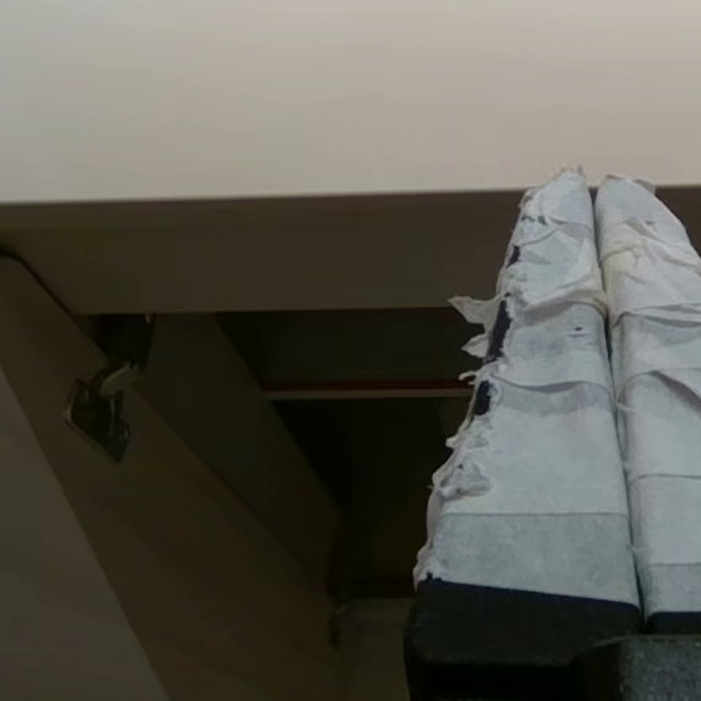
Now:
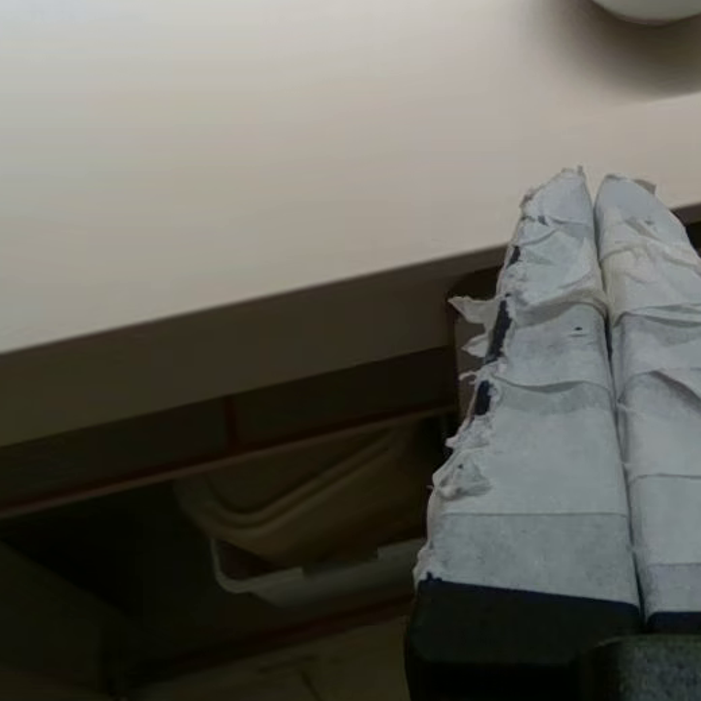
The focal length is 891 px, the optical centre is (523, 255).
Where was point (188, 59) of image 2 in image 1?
out of view
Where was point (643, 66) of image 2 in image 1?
out of view
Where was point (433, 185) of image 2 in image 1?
out of view
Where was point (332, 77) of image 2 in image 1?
out of view
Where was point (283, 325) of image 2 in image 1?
out of view
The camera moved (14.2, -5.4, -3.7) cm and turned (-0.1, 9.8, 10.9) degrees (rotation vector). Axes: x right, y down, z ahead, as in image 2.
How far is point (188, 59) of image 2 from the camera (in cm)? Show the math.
In image 1: out of view, so can't triangulate
Estimated depth ≈ 41.0 cm
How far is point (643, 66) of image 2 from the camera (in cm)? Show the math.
In image 1: out of view, so can't triangulate
Estimated depth ≈ 42.2 cm
